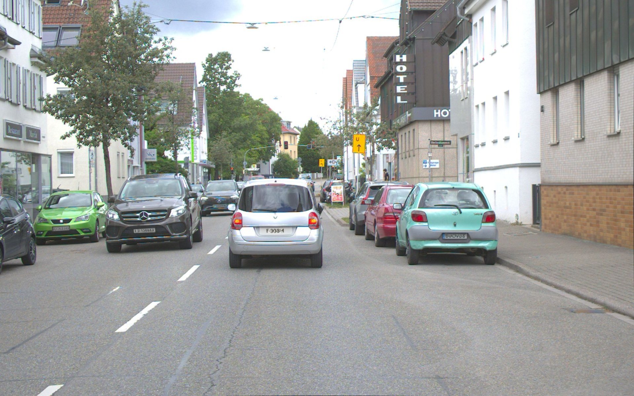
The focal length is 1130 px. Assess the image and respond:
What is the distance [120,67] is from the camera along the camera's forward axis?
38931 millimetres

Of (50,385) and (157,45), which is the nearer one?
(50,385)

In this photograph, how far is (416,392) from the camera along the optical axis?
8422 mm

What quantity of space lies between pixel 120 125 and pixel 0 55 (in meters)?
4.53

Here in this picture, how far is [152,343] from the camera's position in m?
10.9

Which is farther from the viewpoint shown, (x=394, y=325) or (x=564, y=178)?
(x=564, y=178)

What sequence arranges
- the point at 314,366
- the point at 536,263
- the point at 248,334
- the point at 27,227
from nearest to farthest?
the point at 314,366 < the point at 248,334 < the point at 536,263 < the point at 27,227

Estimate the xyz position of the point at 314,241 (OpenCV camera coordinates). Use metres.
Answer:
(0.00, 0.78, 19.02)

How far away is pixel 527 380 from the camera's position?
8.90m

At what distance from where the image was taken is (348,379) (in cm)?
902

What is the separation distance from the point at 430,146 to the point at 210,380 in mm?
47783

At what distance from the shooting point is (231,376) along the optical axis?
914 centimetres

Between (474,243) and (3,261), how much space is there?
8.36 m

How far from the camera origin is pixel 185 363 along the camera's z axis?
9650 mm

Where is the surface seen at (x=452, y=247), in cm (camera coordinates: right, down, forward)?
(246, 95, 2025)

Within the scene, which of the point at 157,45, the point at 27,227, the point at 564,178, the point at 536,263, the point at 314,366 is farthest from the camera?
the point at 157,45

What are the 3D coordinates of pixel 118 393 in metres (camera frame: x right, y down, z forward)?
(-1.45, 1.46, 8.36)

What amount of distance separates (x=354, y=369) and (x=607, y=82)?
15.2 meters

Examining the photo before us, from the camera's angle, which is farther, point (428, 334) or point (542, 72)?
point (542, 72)

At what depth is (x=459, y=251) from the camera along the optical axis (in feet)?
66.3

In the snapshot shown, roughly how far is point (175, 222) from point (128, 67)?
49.0 feet

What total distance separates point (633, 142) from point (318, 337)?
11.9m

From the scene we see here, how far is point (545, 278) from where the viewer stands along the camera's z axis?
17883 millimetres
